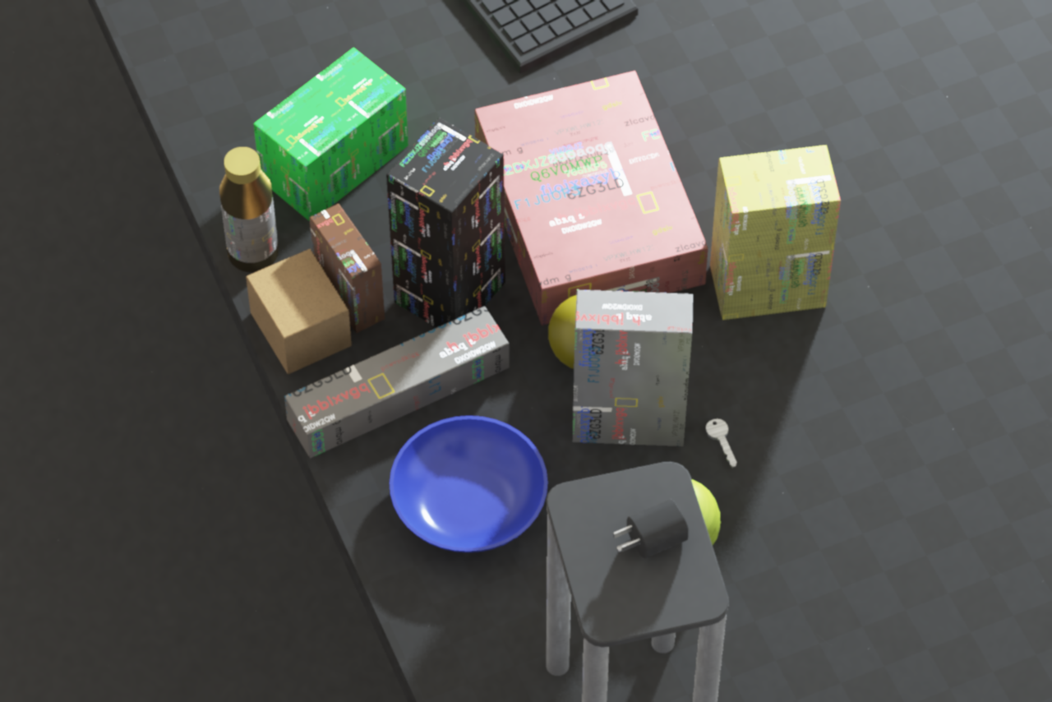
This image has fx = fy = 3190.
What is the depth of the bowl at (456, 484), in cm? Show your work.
Real size ≈ 13.1 cm
Opposite edges: (389, 484), (546, 484)
Apparent size = 546 - 389 = 157 px
Depth = focal length · real size / apparent size = 3190 · 13.1 / 157 = 266.2 cm
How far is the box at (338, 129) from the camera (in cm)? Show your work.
Real size ≈ 14.4 cm
Opposite edges: (270, 181), (398, 84)
Apparent size = √((398 - 270)² + (181 - 84)²) = 161 px
Depth = focal length · real size / apparent size = 3190 · 14.4 / 161 = 285.3 cm
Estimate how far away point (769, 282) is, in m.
2.75
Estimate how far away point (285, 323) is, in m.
2.71
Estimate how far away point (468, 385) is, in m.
2.74
